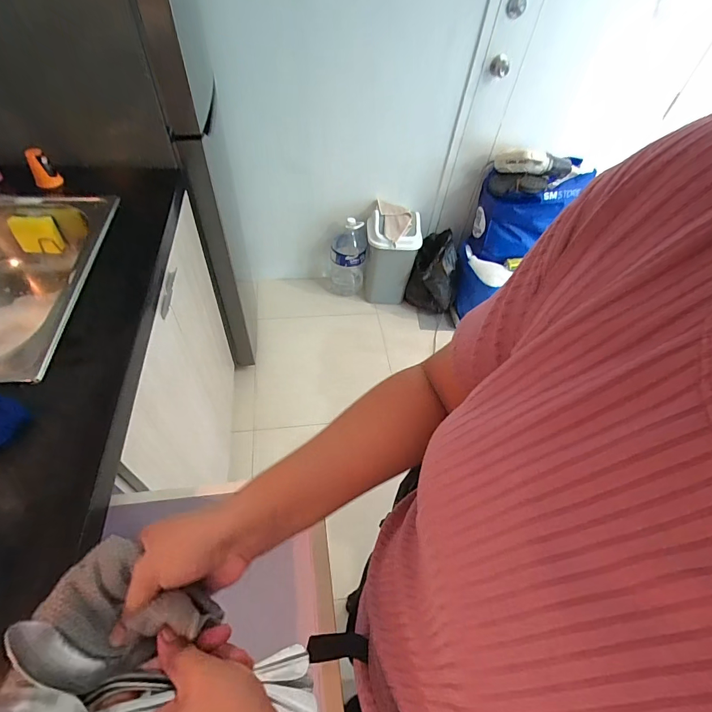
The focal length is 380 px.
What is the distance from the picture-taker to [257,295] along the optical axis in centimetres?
170.2

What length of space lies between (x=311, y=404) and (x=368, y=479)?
1202 millimetres

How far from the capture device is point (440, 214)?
5.592 ft

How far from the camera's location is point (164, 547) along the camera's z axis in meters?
0.276

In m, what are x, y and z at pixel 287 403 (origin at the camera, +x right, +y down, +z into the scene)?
(-0.269, 0.189, 1.498)

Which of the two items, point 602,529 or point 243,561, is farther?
point 243,561

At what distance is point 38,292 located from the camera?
83.5 cm

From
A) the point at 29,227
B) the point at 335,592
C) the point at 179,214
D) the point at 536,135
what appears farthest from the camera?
the point at 536,135

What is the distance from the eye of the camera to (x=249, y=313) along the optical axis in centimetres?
164.2

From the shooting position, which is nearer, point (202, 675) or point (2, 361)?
point (202, 675)

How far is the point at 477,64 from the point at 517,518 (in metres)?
1.496

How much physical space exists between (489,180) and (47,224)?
4.634ft

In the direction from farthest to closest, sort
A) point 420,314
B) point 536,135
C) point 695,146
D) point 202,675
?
point 420,314
point 536,135
point 202,675
point 695,146

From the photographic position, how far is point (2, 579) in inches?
16.87

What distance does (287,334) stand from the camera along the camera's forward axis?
170.0 centimetres

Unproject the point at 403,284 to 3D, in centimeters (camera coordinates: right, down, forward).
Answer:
(21.7, -32.9, 174.2)

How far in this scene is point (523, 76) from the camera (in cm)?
124.1

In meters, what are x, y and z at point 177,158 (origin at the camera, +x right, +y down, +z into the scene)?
(-0.426, -0.471, 0.906)

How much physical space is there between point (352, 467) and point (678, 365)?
0.831 feet

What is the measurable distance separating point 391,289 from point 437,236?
304 mm

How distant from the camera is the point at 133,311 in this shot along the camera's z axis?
690 mm

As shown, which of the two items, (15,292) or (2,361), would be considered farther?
(15,292)

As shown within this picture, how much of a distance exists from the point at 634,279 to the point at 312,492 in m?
0.271
